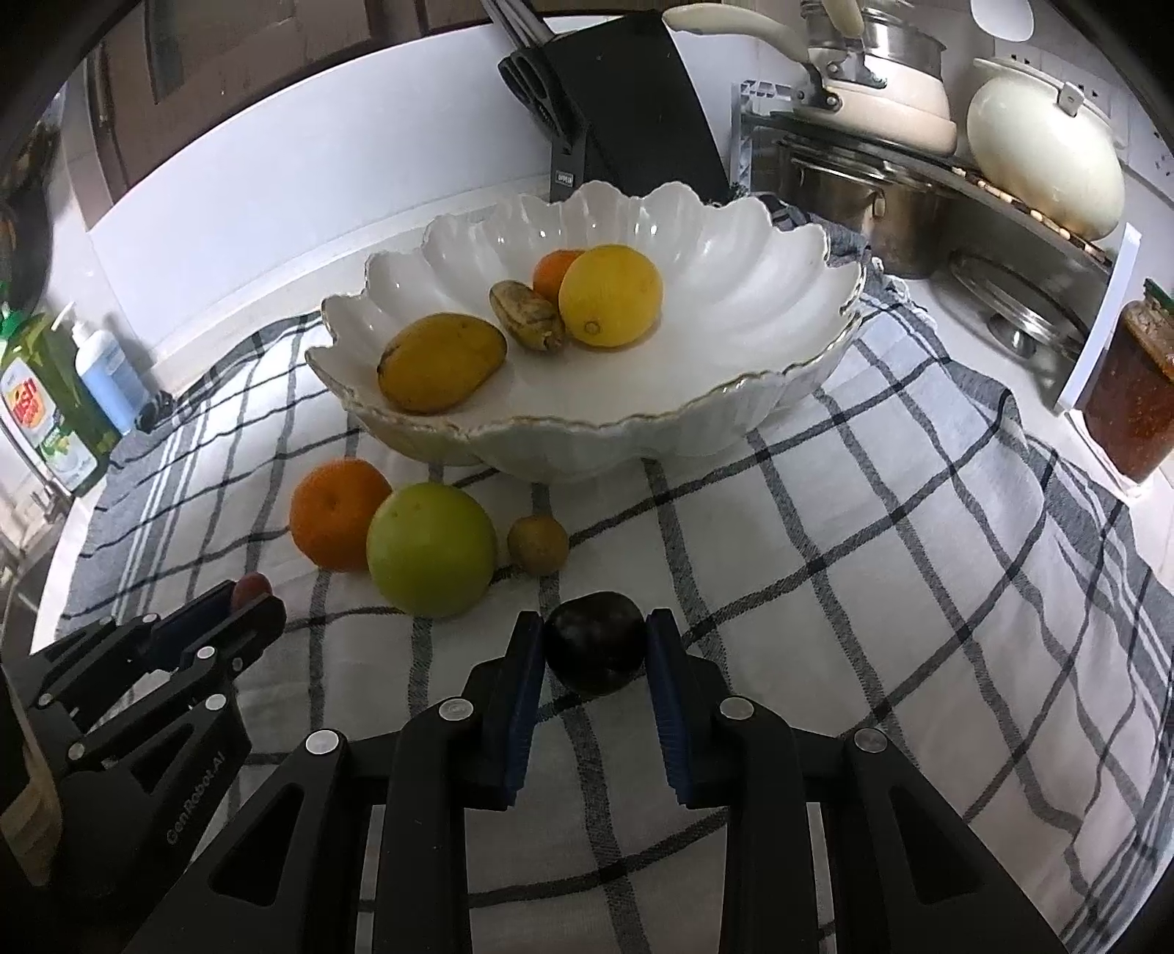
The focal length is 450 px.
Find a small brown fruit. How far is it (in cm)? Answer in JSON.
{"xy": [537, 543], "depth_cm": 15.8}
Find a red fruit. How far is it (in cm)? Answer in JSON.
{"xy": [253, 585], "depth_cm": 14.4}
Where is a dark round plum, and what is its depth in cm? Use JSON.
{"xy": [594, 652], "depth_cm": 11.4}
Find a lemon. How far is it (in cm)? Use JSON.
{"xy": [610, 295], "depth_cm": 21.0}
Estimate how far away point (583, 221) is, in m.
0.290
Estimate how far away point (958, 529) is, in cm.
15.9
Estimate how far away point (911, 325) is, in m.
0.244
